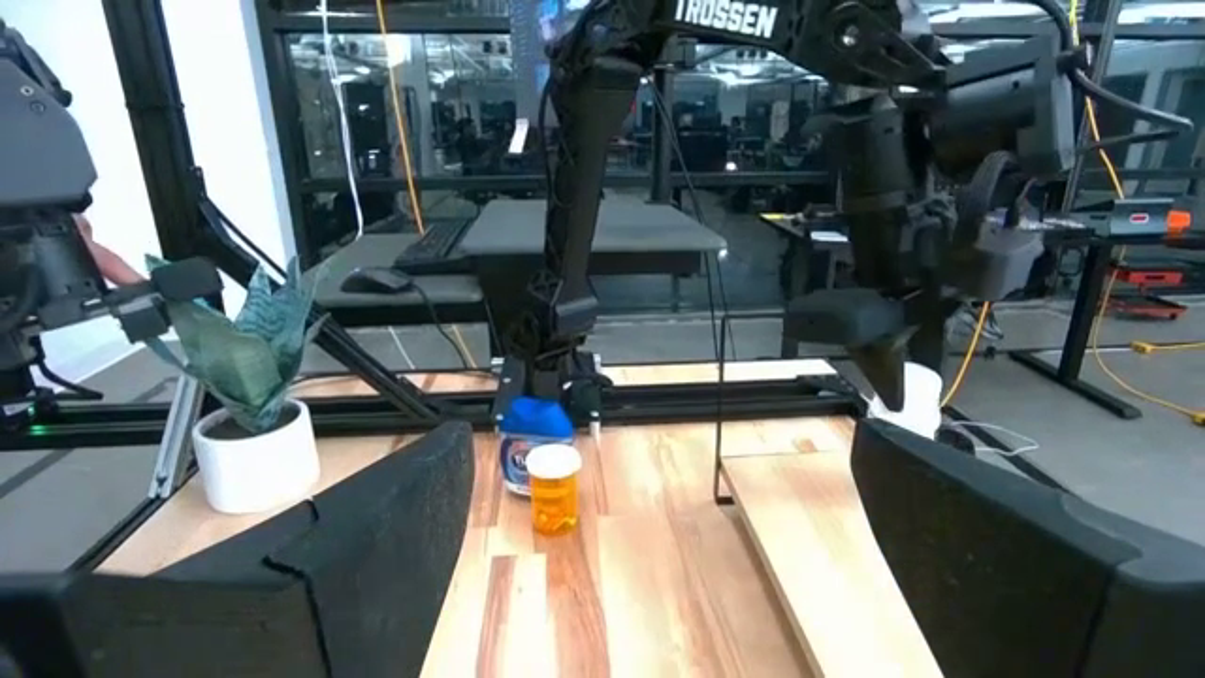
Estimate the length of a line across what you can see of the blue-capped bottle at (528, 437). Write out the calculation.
True size ≈ 8.4 cm
Edge pixels: (500, 471), (558, 403)
Apparent size = √((558 - 500)² + (471 - 403)²) = 89 px
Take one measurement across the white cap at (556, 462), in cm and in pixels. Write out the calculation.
True size ≈ 4.6 cm
Edge pixels: (526, 462), (580, 462)
Apparent size = 580 - 526 = 54 px
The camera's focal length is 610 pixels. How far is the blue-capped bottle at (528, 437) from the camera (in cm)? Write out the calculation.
Depth = focal length · true size / apparent size = 610 · 8.4 / 89 = 57.6 cm
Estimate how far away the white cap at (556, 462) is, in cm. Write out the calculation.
Depth = focal length · true size / apparent size = 610 · 4.6 / 54 = 52.0 cm
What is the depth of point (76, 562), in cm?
49.3
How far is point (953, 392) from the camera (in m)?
2.765
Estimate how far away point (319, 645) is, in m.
0.060
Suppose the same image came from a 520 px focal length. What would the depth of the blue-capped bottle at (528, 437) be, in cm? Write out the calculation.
Depth = focal length · true size / apparent size = 520 · 8.4 / 89 = 49.1 cm
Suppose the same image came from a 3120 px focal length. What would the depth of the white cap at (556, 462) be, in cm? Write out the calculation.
Depth = focal length · true size / apparent size = 3120 · 4.6 / 54 = 265.8 cm
